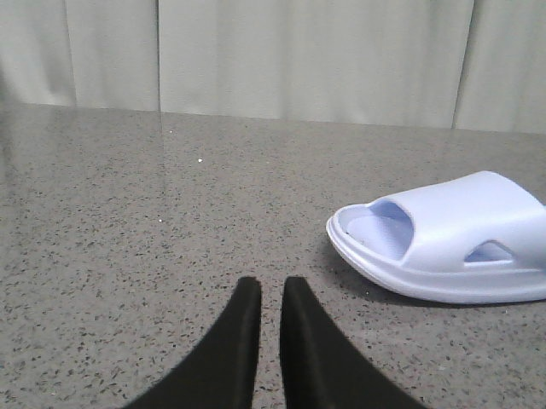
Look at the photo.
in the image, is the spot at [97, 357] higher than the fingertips No
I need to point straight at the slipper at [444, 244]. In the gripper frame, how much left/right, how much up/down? 10.2 centimetres to the right, 4.7 centimetres down
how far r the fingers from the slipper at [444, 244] About 16.6 centimetres
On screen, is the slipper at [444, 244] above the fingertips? Yes
